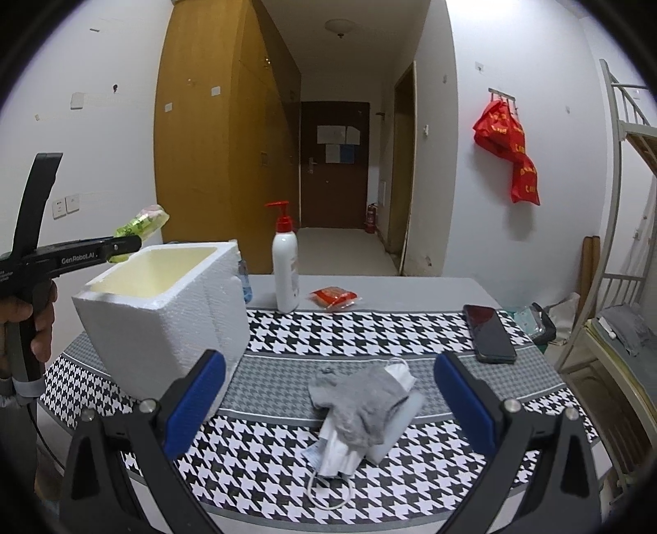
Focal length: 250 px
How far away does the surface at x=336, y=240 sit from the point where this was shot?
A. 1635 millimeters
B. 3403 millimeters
B
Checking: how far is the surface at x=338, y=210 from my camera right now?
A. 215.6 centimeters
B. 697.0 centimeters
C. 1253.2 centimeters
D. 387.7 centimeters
D
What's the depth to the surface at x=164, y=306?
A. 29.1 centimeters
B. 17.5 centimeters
B
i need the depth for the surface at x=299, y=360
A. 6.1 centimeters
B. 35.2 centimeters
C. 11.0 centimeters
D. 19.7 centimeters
B
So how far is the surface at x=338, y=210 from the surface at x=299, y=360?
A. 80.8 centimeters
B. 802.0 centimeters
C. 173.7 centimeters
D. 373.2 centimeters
D
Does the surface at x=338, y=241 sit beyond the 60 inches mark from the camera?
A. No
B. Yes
B
